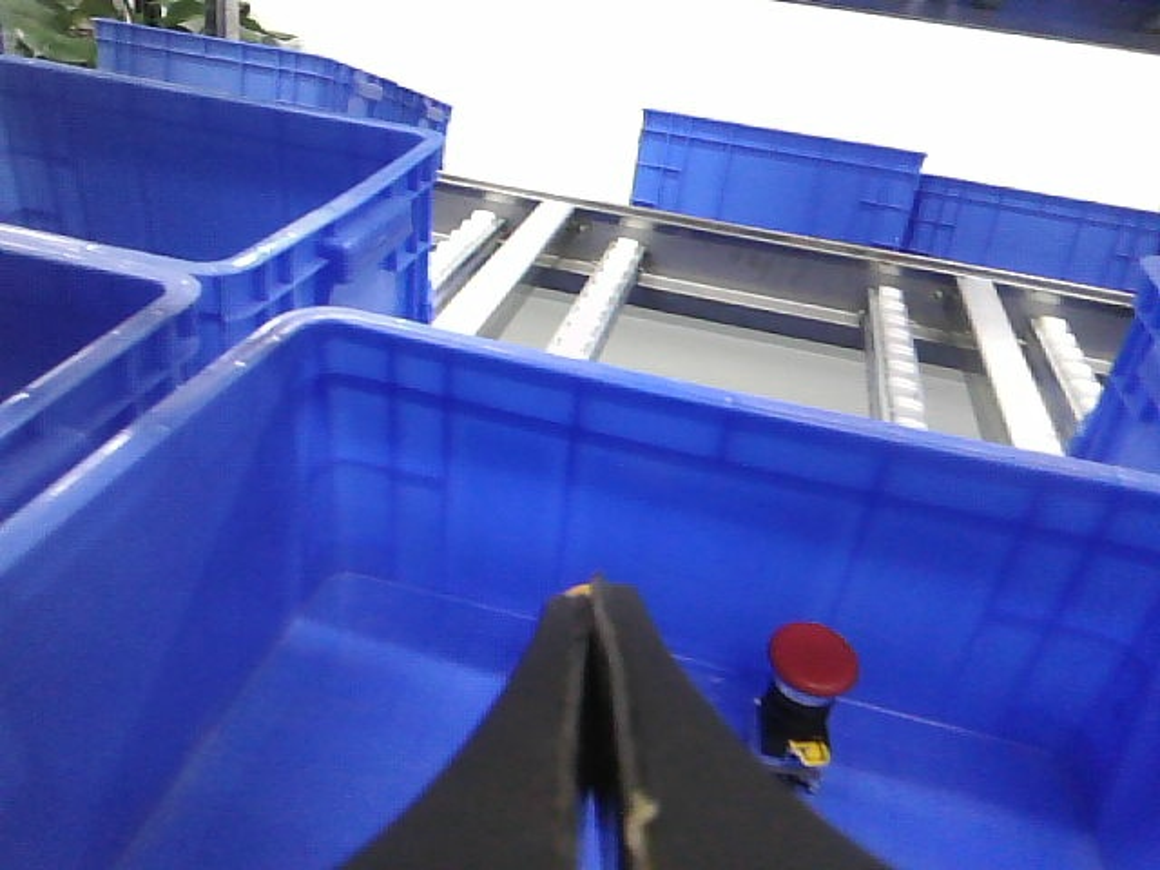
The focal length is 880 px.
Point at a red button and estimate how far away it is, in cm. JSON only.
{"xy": [811, 662], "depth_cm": 37.1}
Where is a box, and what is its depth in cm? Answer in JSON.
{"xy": [455, 354], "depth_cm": 40.2}
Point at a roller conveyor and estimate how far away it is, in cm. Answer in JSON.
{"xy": [599, 292], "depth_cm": 84.6}
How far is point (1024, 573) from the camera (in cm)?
38.6
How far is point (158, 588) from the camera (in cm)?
33.8
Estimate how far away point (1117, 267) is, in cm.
121.0
